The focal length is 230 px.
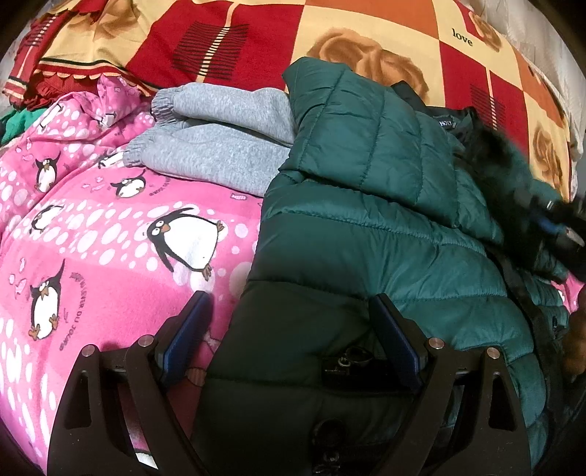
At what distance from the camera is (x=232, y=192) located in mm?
183

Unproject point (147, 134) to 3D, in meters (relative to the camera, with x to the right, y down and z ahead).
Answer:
(-0.172, -0.127, 0.211)

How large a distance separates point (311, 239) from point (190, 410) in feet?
0.324

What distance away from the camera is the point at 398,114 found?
0.173 meters

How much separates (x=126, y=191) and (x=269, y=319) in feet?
0.612

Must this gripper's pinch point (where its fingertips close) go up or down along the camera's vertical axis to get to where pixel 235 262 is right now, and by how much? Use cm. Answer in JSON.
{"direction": "up", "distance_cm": 2.2}

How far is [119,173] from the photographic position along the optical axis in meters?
0.195

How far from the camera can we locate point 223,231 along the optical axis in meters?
0.144

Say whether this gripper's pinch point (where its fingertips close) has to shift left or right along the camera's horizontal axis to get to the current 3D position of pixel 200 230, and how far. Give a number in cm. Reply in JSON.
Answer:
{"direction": "left", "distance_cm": 5.7}

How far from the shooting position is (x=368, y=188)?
0.153m

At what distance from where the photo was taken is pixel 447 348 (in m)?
0.060

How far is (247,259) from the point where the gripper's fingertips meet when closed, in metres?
0.035

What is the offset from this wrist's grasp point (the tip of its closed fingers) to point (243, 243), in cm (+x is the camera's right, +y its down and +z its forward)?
(-3.0, -3.3, 1.3)

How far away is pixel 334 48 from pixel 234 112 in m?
0.213

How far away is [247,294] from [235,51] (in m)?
0.375

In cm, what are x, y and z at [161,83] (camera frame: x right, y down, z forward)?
(-19.7, -24.1, 24.2)

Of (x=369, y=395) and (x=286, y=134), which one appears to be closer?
(x=369, y=395)

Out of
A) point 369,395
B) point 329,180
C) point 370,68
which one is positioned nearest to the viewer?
point 369,395

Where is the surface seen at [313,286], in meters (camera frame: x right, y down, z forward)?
(0.011, 0.022, 0.103)

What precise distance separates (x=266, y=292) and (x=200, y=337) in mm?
37

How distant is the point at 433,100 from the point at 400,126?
0.215 m

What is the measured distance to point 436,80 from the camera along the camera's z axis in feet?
0.837

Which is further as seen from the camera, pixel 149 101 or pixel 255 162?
pixel 149 101

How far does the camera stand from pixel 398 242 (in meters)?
0.127

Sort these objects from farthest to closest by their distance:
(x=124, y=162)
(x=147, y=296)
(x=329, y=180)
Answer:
(x=124, y=162), (x=329, y=180), (x=147, y=296)

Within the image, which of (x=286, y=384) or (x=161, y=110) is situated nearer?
(x=286, y=384)

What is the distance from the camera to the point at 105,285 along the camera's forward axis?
0.093 metres
